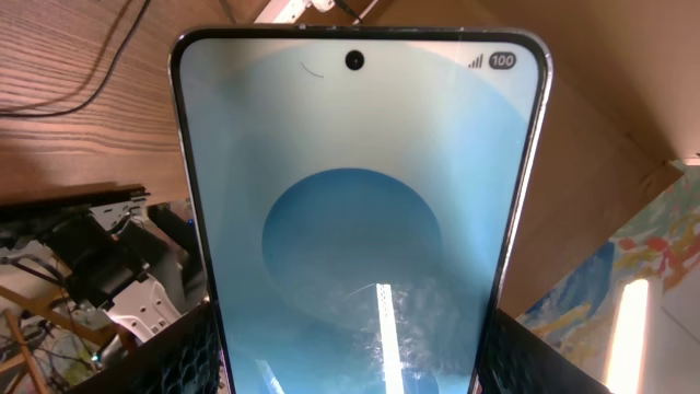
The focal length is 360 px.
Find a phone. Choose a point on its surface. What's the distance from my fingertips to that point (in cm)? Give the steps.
Where the fingertips would meet: at (347, 323), depth ≈ 9.5 cm
Phone: at (361, 129), depth ≈ 7.2 cm
Ahead = object depth - fingertip depth = 7.2 - 9.5 = -2.3 cm
Right of the fingertips ≈ 0.3 cm
Down from the fingertips ≈ -4.8 cm
Total distance = √(ahead² + right² + down²) = √((-2.3)² + 0.3² + (-4.8)²) = 5.3 cm
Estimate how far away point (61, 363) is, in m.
2.435
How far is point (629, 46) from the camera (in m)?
0.599
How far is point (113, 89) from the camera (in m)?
0.405
